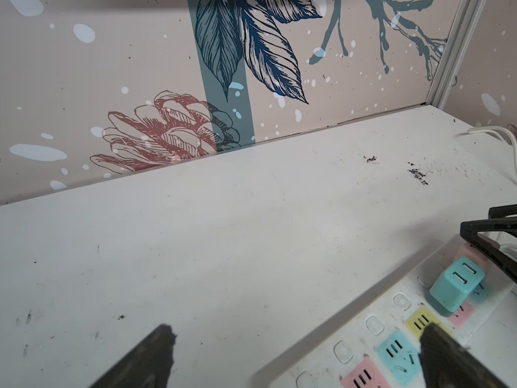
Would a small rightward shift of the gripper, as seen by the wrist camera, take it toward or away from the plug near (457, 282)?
Toward.
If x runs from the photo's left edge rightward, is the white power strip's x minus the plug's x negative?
Yes.
